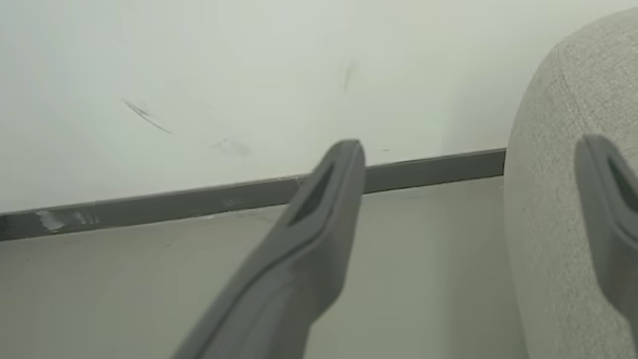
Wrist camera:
What's the spatial distance between pixel [1, 340] and pixel [360, 357]?
A: 15.4 cm B: 46.8 cm C: 8.8 cm D: 26.8 cm
B
For pixel [607, 161] and pixel [1, 340], which is farther from the camera?
A: pixel [1, 340] B: pixel [607, 161]
A
Does pixel [360, 357] fall at a range of less than 140 cm from the camera?
A: No B: Yes
B
Which is the more faraway one, pixel [105, 125] or pixel [275, 262]?
A: pixel [105, 125] B: pixel [275, 262]
A
Determine whether pixel [201, 49] is positioned at a distance of less than 100 cm from the camera.
A: No B: Yes
B
Find the distance between pixel [258, 104] and the camera.
A: 74.8 cm B: 42.3 cm
A
Can you measure pixel [275, 262] to pixel [258, 104]?
A: 22.8 cm B: 13.2 cm C: 67.4 cm D: 39.2 cm
C
